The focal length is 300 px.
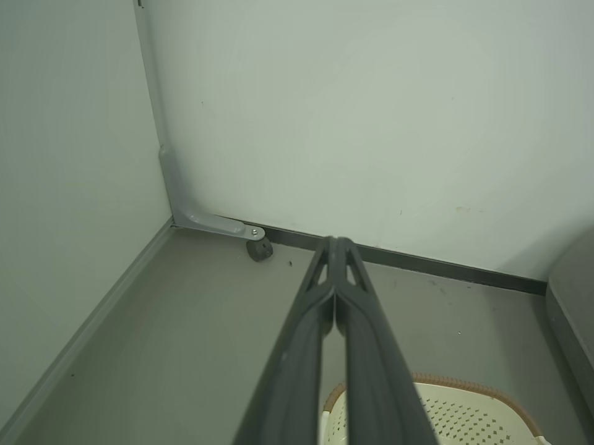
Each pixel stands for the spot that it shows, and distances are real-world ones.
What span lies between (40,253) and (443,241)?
2.348 ft

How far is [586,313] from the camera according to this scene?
1.576 feet

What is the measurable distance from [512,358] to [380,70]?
0.63 m

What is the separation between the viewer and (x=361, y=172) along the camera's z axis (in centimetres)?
60.7

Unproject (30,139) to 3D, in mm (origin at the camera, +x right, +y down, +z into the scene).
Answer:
(-309, -96, 375)

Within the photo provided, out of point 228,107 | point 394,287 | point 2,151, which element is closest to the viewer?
point 2,151

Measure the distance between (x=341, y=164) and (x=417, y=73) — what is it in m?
0.21

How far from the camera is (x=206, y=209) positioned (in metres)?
0.75

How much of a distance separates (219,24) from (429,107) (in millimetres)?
374

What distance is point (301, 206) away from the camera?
68.9 cm

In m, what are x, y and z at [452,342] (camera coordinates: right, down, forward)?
(0.326, 0.254, 0.587)

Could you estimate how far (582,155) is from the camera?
486 millimetres

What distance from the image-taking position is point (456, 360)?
21.99 inches

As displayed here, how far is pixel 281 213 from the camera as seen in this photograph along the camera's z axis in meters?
0.71

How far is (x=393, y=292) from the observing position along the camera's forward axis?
0.68m

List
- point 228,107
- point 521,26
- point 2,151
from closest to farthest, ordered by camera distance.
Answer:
point 2,151
point 521,26
point 228,107

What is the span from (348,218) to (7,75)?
56.4 centimetres

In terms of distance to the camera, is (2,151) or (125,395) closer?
(2,151)

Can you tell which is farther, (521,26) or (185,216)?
(185,216)

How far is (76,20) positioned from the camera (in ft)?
1.31

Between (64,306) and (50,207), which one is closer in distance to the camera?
(50,207)

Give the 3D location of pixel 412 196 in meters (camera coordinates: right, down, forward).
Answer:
(0.243, -0.055, 0.616)

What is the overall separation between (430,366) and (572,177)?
1.502ft
